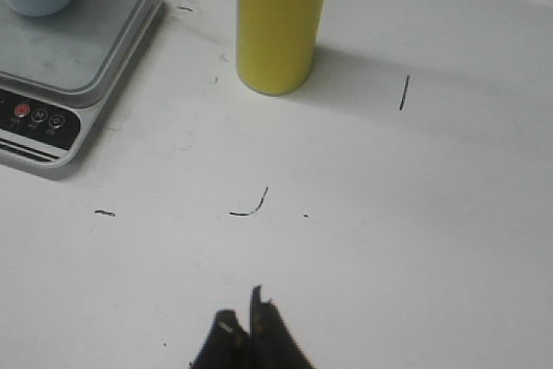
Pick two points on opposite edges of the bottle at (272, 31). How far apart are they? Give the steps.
Physical span ≈ 6.1 cm
Endpoints: (236, 31), (317, 33)
Span in the image = √((317 − 236)² + (33 − 31)²) = 81 px
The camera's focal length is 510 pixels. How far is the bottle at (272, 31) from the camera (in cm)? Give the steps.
Distance from the camera = focal length × physical span ÷ span in the image = 510 × 6.1 ÷ 81 = 38.4 cm
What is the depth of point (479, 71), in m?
0.440
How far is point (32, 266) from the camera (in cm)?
35.8
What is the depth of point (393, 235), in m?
0.371
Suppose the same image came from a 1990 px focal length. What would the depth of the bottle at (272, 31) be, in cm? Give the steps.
Distance from the camera = focal length × physical span ÷ span in the image = 1990 × 6.1 ÷ 81 = 149.9 cm
